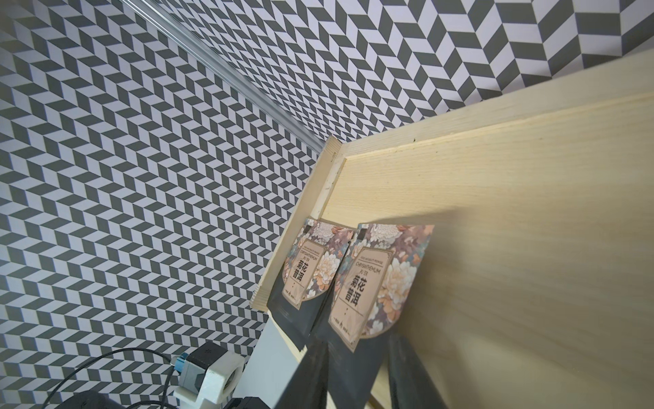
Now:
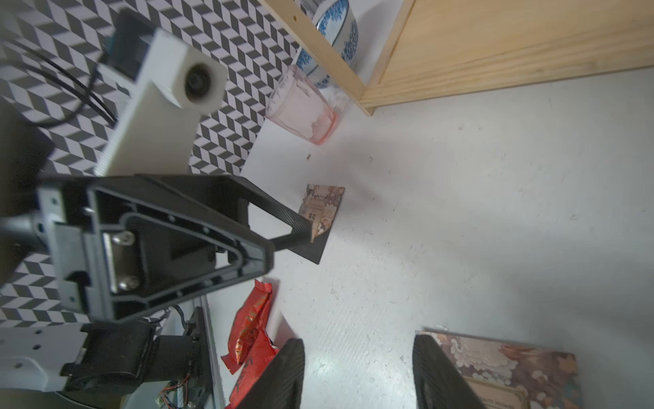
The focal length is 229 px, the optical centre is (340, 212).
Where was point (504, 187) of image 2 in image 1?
out of view
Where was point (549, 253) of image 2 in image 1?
out of view
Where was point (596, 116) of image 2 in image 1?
out of view
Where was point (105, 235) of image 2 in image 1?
out of view
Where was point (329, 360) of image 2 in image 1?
out of view
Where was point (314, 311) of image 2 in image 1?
out of view
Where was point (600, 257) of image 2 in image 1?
out of view
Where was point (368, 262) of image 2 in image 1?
out of view
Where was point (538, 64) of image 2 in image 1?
out of view
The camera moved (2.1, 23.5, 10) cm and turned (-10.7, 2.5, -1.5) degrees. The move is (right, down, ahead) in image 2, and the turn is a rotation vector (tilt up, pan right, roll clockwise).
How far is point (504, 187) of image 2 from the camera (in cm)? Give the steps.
Match in image 1: out of view, so can't triangulate
Depth ≈ 14.5 cm
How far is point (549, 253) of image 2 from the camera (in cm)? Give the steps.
Match in image 1: out of view, so can't triangulate
Depth ≈ 12.1 cm
